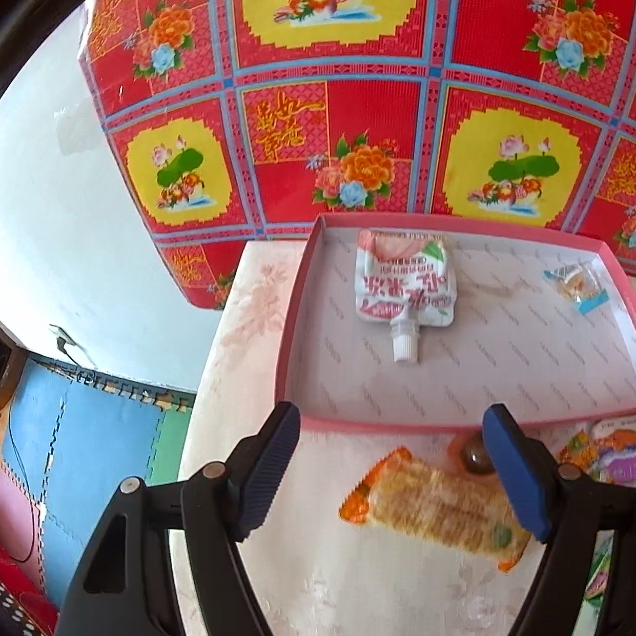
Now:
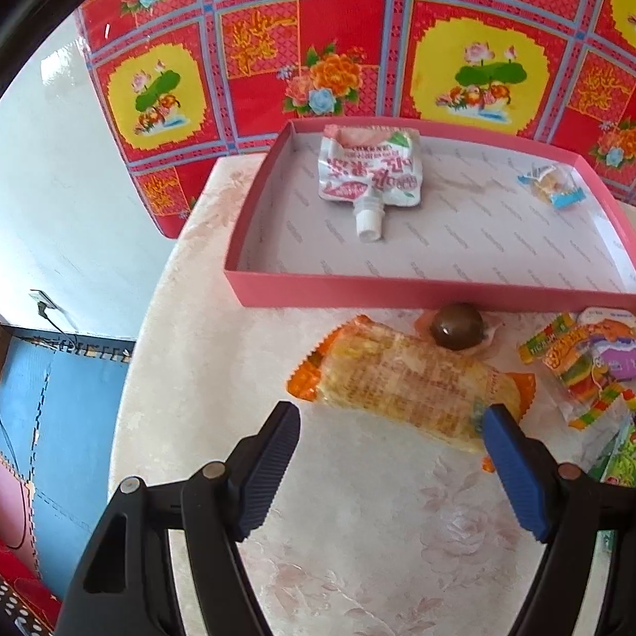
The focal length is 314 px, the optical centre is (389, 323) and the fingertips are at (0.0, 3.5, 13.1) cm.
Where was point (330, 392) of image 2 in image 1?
[377, 520]
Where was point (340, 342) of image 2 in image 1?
[384, 477]
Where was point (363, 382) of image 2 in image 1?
[405, 513]
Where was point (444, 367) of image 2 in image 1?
[472, 498]
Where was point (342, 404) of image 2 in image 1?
[387, 529]
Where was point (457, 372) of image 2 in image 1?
[483, 502]
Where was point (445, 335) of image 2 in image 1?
[474, 463]
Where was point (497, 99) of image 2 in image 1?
[528, 193]
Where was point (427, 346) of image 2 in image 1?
[459, 480]
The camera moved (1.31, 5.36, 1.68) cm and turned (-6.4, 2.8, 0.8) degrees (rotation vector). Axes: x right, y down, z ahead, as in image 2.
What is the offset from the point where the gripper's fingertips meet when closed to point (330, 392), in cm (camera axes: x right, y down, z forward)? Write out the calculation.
Same point in image 1: (377, 520)
Lens distortion: too large to triangulate
Depth by eye ≈ 12.6 cm
Right of the camera = (x - centre x) × depth / focal length = (330 - 389) × 12.6 / 314 = -2.4 cm
Down from the camera = (y - centre y) × depth / focal length = (392 - 323) × 12.6 / 314 = 2.8 cm
Offset = (right, down, depth) - fingertips = (-2.4, 2.8, 12.6) - (0.0, 3.5, 13.1) = (-2.4, -0.7, -0.5) cm
Would closing now pinch that exact spot? maybe
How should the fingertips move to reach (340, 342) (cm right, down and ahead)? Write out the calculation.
Same point in image 1: (384, 477)
Lens distortion: too large to triangulate
Depth by eye ≈ 13.9 cm
Right of the camera = (x - centre x) × depth / focal length = (340 - 389) × 13.9 / 314 = -2.2 cm
Down from the camera = (y - centre y) × depth / focal length = (342 - 323) × 13.9 / 314 = 0.8 cm
Offset = (right, down, depth) - fingertips = (-2.2, 0.8, 13.9) - (0.0, 3.5, 13.1) = (-2.2, -2.7, 0.8) cm
Would closing now pinch that exact spot? no
